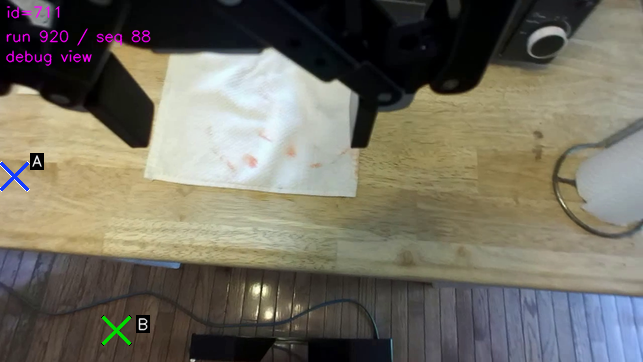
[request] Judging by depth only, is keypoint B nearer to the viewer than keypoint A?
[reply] No
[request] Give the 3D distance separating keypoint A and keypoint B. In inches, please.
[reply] I'd say 39.5 in.
